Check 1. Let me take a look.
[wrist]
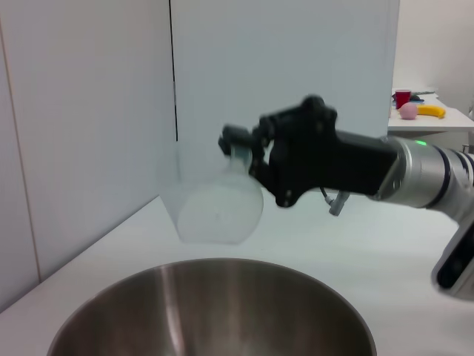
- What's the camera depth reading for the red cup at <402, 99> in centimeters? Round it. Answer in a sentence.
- It's roughly 189 cm from the lens.
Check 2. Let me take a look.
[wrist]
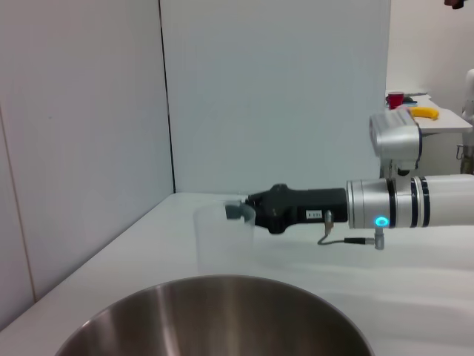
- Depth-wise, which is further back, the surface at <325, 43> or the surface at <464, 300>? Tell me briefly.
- the surface at <325, 43>
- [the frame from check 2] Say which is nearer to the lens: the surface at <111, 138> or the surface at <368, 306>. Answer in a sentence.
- The nearer one is the surface at <368, 306>.
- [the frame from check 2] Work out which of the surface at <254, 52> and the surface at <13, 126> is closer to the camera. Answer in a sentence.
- That's the surface at <13, 126>.
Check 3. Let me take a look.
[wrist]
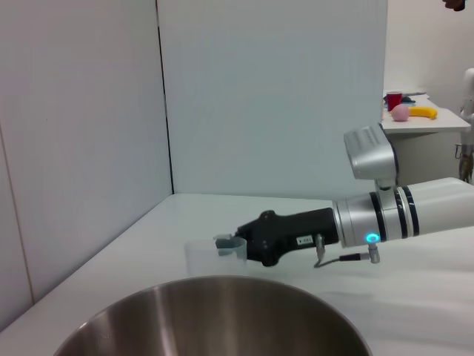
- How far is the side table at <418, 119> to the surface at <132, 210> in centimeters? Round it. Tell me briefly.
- Best guess: 134 cm.
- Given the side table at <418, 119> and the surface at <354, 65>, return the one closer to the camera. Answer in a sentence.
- The surface at <354, 65> is closer.
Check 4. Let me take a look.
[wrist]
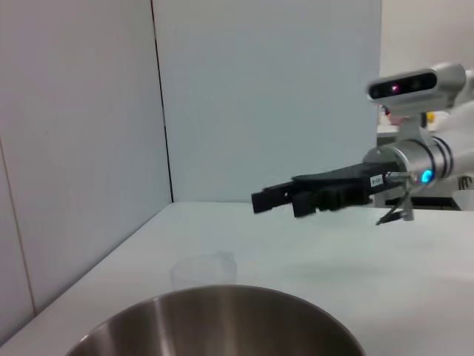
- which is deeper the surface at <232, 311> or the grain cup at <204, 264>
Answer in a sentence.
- The farther one is the grain cup at <204, 264>.
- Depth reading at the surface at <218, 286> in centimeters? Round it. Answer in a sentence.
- It's roughly 39 cm from the lens.
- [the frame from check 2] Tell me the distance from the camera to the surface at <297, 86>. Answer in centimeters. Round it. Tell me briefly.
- Close to 80 cm.
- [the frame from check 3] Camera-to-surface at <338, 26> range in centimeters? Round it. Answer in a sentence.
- That's 75 cm.
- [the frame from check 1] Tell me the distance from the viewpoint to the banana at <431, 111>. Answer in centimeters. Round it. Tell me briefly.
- Approximately 175 cm.
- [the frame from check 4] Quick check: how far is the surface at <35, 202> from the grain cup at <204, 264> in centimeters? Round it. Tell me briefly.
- Just about 24 cm.
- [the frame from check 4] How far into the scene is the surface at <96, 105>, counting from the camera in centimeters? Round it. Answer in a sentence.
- The depth is 66 cm.
